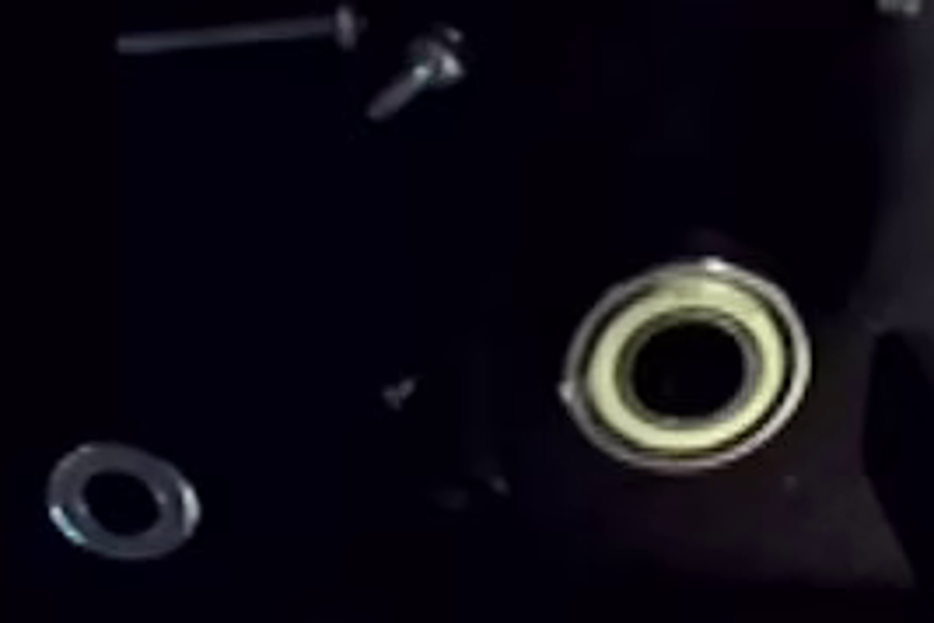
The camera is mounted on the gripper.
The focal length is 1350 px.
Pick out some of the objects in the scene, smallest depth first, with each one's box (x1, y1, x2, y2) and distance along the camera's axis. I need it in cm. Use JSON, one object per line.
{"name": "long thin screw", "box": [115, 7, 364, 56], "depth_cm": 16.2}
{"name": "small silver screw", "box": [367, 28, 465, 122], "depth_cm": 16.4}
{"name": "yellow metal ring", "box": [563, 259, 808, 472], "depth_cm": 18.1}
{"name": "silver washer", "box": [45, 441, 199, 564], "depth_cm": 20.2}

